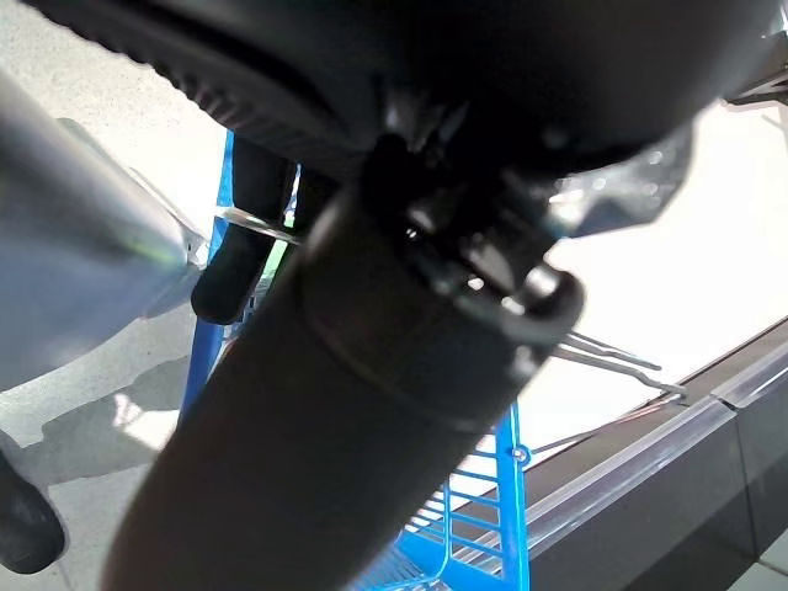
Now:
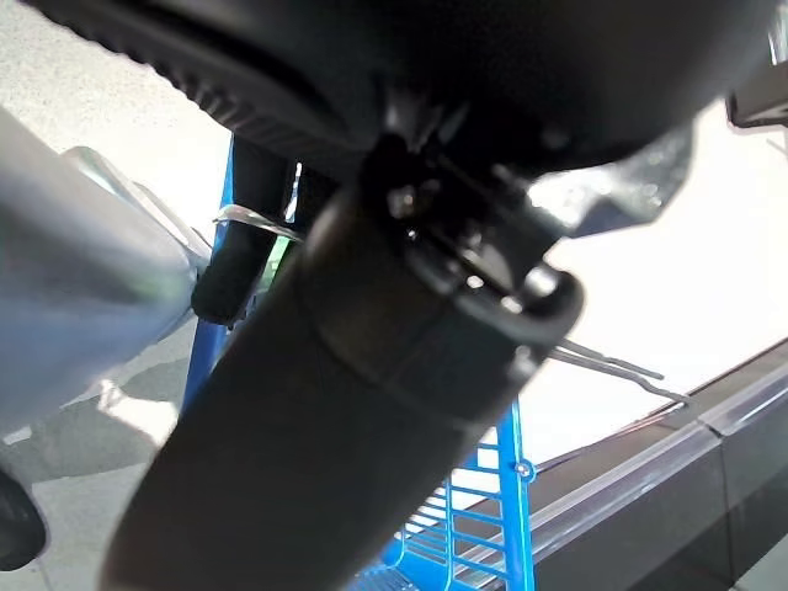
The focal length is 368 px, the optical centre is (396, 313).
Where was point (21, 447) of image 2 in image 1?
[35, 450]
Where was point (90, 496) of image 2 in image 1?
[107, 496]
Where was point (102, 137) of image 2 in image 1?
[102, 141]
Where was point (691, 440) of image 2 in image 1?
[704, 415]
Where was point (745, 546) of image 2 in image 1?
[766, 519]
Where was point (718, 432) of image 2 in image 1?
[732, 405]
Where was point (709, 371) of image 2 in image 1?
[718, 347]
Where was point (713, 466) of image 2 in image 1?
[729, 439]
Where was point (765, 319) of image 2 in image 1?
[771, 293]
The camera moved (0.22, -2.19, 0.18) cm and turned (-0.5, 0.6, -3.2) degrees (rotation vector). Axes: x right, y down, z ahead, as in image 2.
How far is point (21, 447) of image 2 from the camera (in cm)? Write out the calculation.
In image 1: (35, 450)
Lens distortion: small
Corrected for the turn = (35, 450) rotated by (0.5, -0.6, 3.2) degrees = (21, 427)
Shift in y = 427 - 447 = -20 px
Pixels from centre = 427 - 313 = 114 px
Depth = (focal length * move down - pixels from centre * move ahead) / shift = (368 * (-2.19) - 114 * 0.18) / (-20) = (-805.92 - 20.52) / (-20) = -826.44 / (-20) = 41.3 cm
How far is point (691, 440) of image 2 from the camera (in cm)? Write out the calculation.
In image 1: (704, 415)
Lens distortion: small
Corrected for the turn = (704, 415) rotated by (0.5, -0.6, 3.2) degrees = (691, 427)
Shift in y = 427 - 440 = -13 px
Pixels from centre = 427 - 313 = 114 px
Depth = (focal length * move down - pixels from centre * move ahead) / shift = (368 * (-2.19) - 114 * 0.18) / (-13) = (-805.92 - 20.52) / (-13) = -826.44 / (-13) = 63.6 cm
